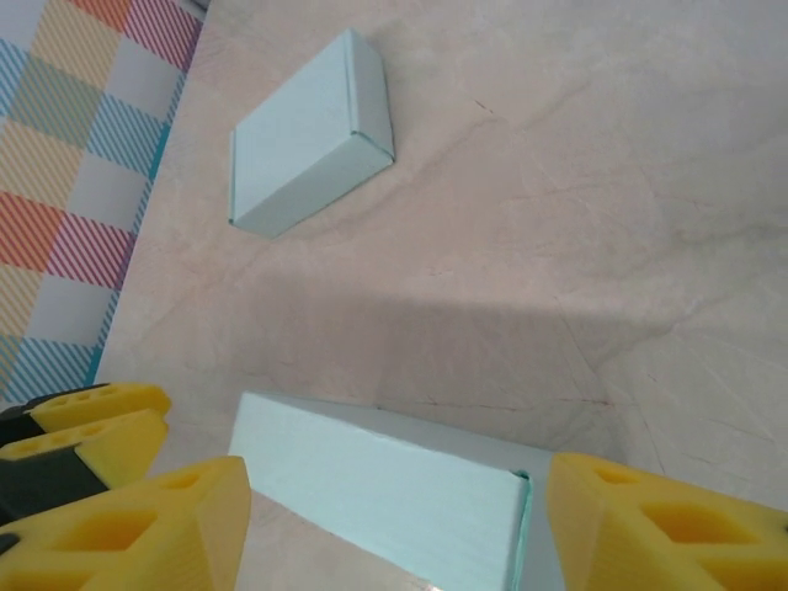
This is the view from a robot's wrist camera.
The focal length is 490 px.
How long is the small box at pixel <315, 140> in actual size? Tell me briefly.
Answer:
Best guess, 0.167 m.
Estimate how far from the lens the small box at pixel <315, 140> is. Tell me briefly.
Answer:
0.354 m or so.
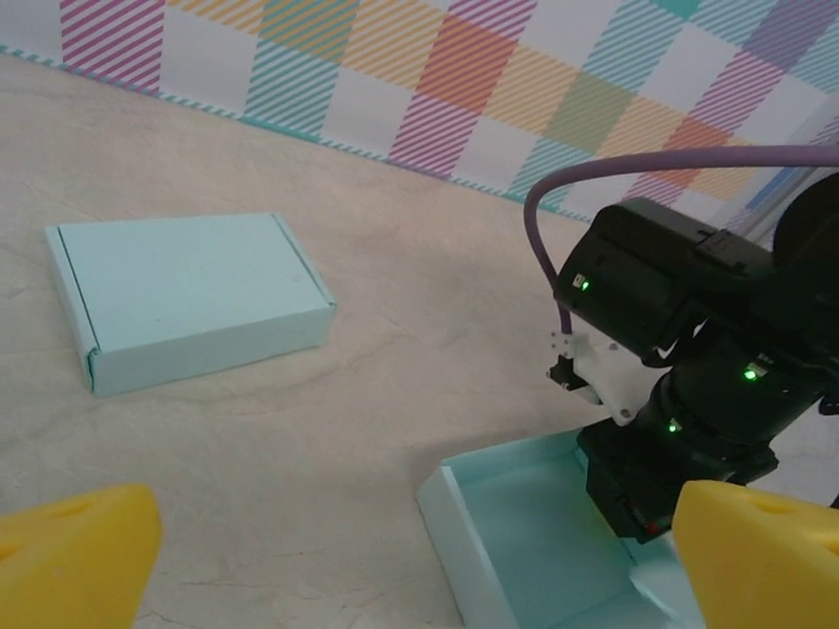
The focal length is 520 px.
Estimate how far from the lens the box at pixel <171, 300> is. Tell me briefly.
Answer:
0.307 m or so.
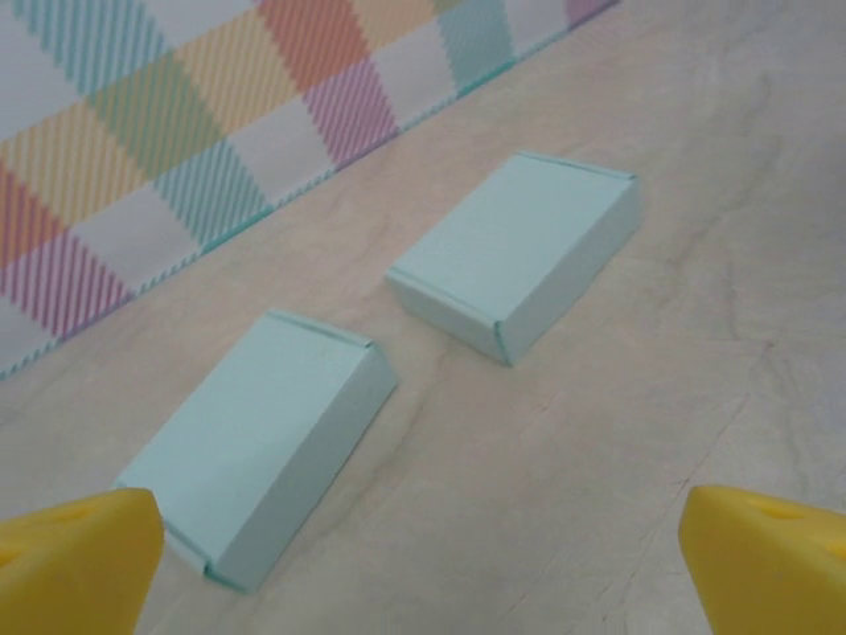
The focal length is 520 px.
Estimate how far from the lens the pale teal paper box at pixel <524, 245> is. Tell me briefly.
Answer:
0.336 m or so.
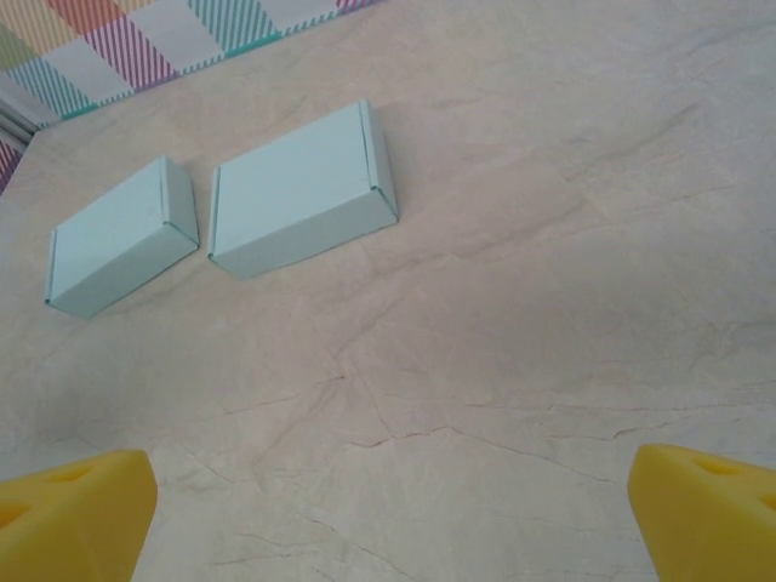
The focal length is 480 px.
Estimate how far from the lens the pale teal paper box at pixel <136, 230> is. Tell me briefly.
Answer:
0.438 m or so.
